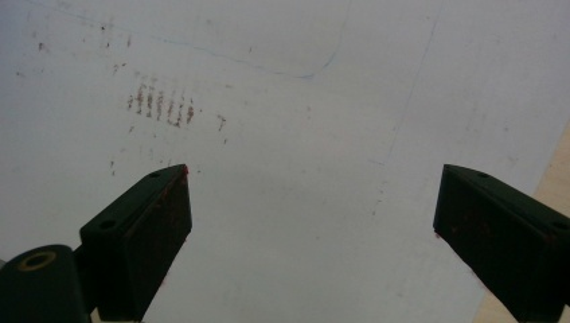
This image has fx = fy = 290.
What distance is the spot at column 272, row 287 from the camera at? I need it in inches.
around 11.3 inches
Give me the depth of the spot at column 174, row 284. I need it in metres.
around 0.307 metres
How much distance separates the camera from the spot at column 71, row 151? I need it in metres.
around 0.306 metres
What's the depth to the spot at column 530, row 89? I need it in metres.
around 0.222 metres
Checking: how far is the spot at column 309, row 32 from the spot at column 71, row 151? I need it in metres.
around 0.271 metres
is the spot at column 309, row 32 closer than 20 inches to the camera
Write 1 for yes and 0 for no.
1
